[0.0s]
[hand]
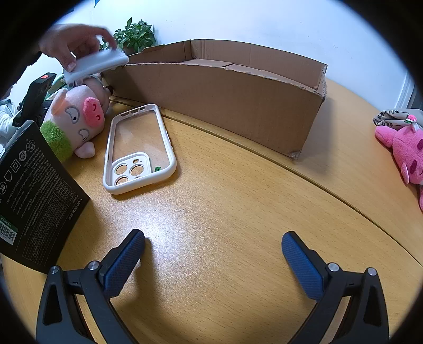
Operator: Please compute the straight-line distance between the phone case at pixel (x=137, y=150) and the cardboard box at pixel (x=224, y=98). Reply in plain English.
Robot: Best guess: 110 mm.
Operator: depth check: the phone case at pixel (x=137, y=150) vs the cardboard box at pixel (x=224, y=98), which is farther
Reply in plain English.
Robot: That would be the phone case.
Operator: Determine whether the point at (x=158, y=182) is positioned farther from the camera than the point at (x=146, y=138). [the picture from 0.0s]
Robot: no
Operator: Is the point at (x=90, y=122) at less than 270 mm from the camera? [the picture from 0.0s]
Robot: yes
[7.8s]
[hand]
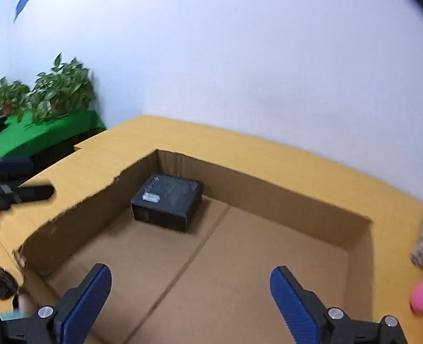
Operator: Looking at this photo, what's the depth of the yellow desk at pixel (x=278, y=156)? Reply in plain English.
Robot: 688 mm, roughly.
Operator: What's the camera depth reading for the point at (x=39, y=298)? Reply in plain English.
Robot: I'd say 154 mm.
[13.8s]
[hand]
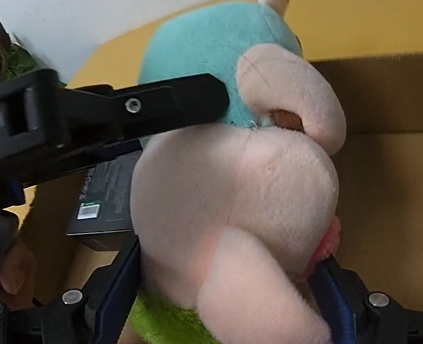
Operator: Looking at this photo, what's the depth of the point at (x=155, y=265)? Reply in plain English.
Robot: About 105 mm from the camera.
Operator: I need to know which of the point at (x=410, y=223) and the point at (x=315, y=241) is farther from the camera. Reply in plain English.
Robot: My answer is the point at (x=410, y=223).
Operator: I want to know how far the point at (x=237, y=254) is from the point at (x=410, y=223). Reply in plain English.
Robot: 143 mm or so.
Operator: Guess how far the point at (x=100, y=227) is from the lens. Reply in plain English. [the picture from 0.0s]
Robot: Roughly 113 mm from the viewpoint.
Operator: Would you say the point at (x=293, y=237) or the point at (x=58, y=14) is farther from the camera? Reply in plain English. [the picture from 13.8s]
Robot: The point at (x=58, y=14) is further away.
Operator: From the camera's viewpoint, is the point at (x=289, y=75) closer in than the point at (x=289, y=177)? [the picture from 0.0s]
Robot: no
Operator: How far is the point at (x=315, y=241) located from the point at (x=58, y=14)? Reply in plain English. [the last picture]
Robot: Approximately 940 mm.
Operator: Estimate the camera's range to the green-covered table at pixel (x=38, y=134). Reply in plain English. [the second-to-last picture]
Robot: 807 mm or so.
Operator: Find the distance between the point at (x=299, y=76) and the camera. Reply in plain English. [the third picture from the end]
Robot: Somewhere near 317 mm.
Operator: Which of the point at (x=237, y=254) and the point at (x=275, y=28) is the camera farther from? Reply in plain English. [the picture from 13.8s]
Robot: It's the point at (x=275, y=28).
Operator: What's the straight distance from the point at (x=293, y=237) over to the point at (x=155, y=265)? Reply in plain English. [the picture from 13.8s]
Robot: My estimate is 53 mm.
